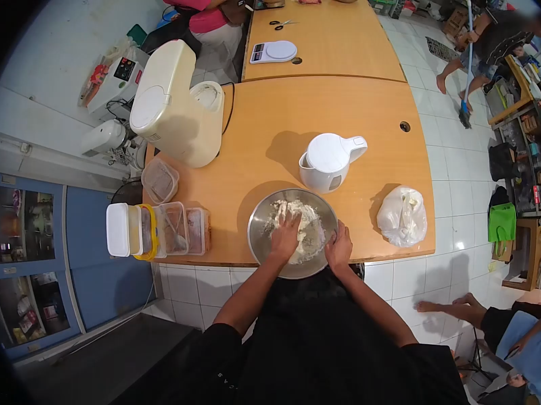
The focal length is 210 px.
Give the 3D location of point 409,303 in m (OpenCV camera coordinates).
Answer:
(1.013, 0.751, 1.145)

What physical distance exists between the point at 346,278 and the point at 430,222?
43.5 cm

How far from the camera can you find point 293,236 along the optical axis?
599mm

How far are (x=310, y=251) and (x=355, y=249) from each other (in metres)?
0.16

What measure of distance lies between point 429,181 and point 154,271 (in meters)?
1.88

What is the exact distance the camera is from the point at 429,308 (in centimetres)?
108.8

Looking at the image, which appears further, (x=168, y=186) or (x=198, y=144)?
(x=168, y=186)

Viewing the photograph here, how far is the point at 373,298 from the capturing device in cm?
39.0

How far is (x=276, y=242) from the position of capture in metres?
0.58

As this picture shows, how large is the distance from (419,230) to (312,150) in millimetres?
469

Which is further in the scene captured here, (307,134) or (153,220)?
(307,134)

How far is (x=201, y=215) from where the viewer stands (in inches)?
26.09

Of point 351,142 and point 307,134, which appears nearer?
point 351,142

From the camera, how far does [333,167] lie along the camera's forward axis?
0.48m

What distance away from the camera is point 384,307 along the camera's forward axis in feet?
1.19

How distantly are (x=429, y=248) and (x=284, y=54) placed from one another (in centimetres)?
98.4

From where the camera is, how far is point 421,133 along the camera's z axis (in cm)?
63.5

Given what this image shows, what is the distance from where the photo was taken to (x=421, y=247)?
60.4 cm

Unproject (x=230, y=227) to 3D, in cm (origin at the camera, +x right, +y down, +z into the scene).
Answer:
(-14.2, 8.7, 72.1)

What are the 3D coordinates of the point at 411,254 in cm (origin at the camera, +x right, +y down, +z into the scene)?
(50.4, 18.6, 60.7)

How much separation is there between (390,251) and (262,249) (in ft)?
1.44
